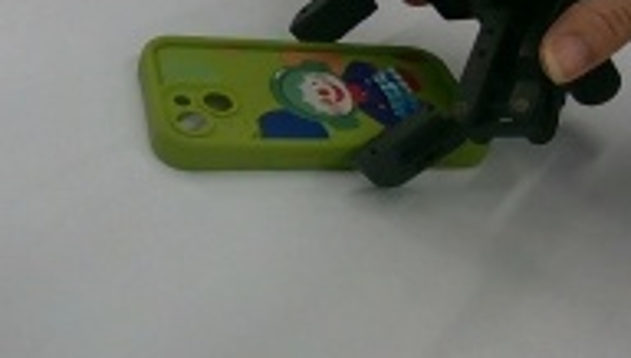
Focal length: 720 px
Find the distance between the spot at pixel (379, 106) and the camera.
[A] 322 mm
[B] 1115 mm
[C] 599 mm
[A]
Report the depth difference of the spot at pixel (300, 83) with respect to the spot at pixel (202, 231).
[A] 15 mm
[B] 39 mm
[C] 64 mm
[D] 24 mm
[C]
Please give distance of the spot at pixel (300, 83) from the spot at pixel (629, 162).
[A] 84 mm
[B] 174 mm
[B]
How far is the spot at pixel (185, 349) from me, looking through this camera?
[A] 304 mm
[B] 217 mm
[B]
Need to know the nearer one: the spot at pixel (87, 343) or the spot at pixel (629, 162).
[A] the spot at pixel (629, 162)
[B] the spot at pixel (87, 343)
[B]
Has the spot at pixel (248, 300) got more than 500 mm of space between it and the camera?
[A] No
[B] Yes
[A]
